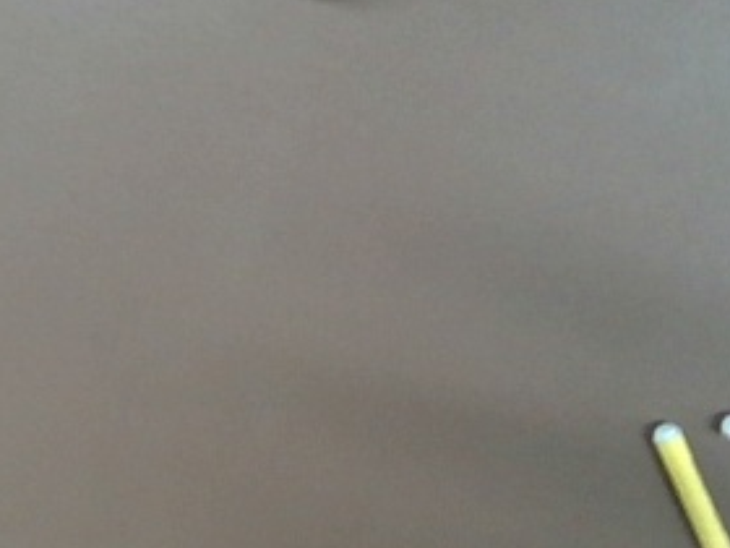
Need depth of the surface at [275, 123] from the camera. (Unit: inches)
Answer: Approximately 22.6 in
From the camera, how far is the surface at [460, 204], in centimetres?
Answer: Approximately 59.3 cm
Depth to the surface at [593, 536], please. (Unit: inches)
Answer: Approximately 25.6 in
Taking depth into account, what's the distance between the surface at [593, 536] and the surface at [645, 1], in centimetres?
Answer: Approximately 31.9 cm
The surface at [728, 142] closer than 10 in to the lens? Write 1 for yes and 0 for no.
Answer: 0
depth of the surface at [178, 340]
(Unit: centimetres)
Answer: Approximately 59.7 cm
